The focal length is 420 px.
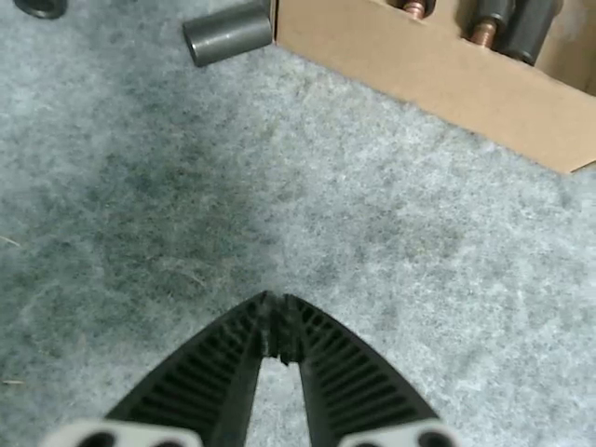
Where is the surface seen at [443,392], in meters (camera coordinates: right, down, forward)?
(0.052, 0.065, 0.163)

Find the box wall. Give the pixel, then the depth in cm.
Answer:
[419, 75], 16.9 cm

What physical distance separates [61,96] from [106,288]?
81 mm

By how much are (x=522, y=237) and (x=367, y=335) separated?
0.083m

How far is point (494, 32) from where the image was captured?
0.190 metres

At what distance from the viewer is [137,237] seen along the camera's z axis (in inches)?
6.32

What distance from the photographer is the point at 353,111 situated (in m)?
0.187

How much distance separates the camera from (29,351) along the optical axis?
5.71 inches

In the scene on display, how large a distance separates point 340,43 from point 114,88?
0.311 ft

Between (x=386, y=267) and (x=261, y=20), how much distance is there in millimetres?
115

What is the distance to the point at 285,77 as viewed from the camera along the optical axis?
0.186 m

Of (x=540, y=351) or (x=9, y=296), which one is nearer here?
(x=9, y=296)

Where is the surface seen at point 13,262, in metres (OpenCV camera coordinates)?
(-0.107, 0.014, 0.152)

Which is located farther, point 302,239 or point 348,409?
point 302,239

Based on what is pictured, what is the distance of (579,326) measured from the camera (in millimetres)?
179

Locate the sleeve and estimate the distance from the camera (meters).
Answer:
[228,31], 0.172 meters

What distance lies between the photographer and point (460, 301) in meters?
0.172

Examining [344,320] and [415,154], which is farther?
[415,154]

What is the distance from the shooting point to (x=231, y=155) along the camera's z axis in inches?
6.86
